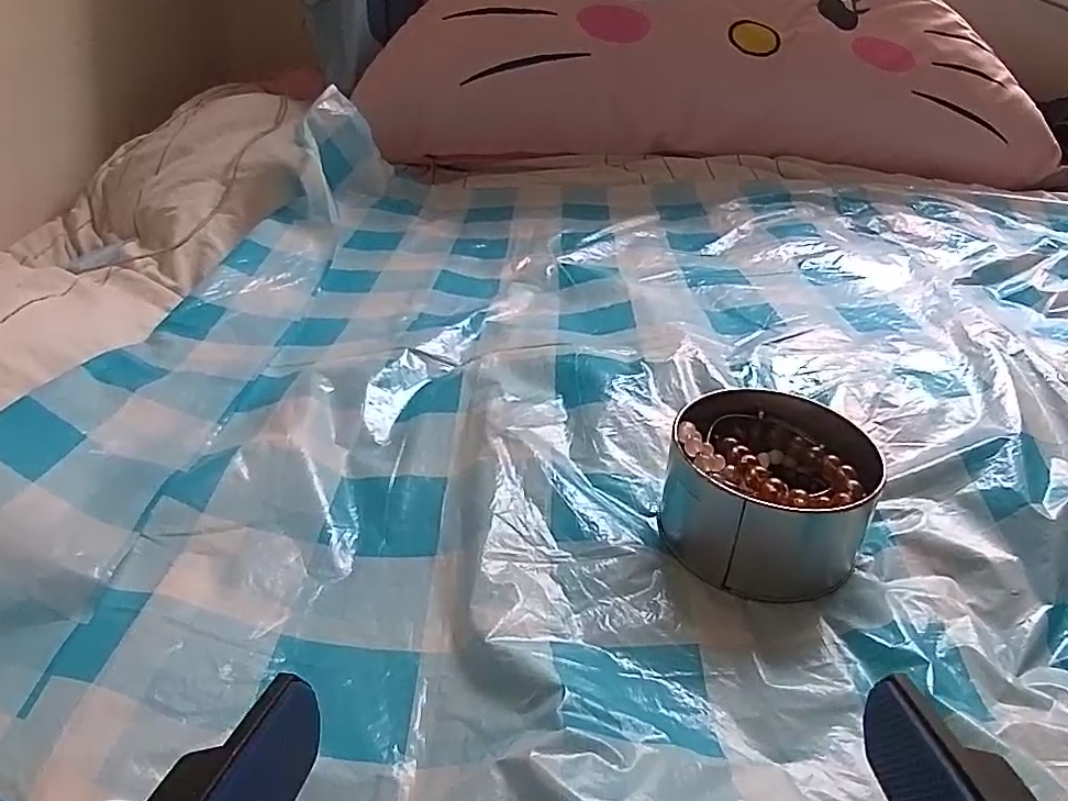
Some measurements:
I want to know how far the crinkled plastic sheet located at (x=481, y=390) is from the round metal tin located at (x=767, y=545).
Answer:
Around 7.8 inches
Please tell me the depth of the crinkled plastic sheet located at (x=481, y=390) as seen from the camera.
Answer:
Around 15.2 inches
Of the two, the pink cat-face cushion located at (x=690, y=51) and the round metal tin located at (x=767, y=545), which one is farther back?
Answer:
The pink cat-face cushion
